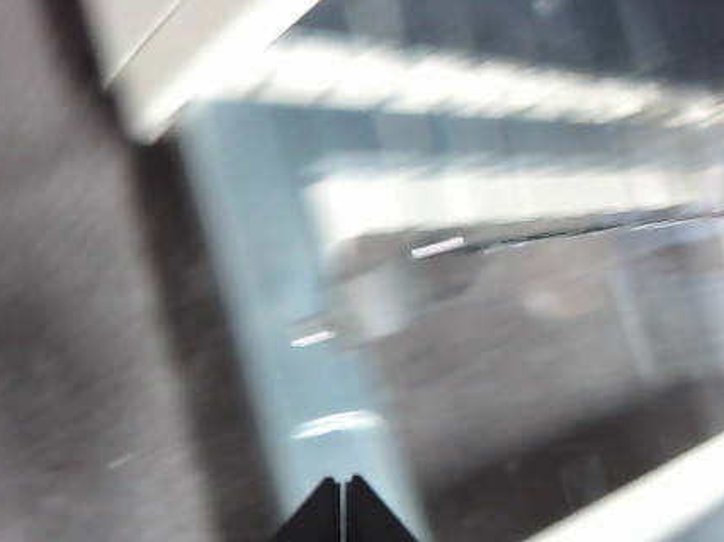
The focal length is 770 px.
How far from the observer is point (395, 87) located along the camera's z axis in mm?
246

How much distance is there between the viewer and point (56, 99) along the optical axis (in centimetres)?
20.0

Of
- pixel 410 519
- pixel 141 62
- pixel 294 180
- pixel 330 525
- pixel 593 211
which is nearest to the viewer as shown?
pixel 330 525

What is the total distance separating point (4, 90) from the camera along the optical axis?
0.19 m

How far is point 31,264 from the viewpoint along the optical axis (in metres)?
0.18

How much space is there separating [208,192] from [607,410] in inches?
8.20

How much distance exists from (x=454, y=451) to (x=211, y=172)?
0.425ft

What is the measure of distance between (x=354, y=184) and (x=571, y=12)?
0.624ft

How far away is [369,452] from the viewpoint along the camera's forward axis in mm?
175

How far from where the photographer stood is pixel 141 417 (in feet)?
0.61

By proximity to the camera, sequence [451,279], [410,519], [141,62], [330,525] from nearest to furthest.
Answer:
[330,525] < [141,62] < [410,519] < [451,279]

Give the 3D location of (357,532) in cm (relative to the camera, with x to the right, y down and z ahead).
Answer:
(-0.1, 3.5, 10.0)

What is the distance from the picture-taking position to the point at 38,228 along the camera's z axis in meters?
0.19

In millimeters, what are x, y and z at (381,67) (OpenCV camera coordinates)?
(6, -64, 246)

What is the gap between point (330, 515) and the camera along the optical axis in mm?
104

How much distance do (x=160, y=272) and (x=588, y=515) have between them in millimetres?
141

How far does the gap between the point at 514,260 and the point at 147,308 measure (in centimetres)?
15.7

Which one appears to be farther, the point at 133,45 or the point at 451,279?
the point at 451,279

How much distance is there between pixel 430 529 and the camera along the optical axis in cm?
23.5

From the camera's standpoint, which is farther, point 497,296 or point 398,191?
point 497,296

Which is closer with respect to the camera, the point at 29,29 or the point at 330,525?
the point at 330,525

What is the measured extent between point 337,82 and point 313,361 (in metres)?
0.09

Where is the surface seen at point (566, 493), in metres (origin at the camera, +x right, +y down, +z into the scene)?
(0.075, 0.082, 0.281)
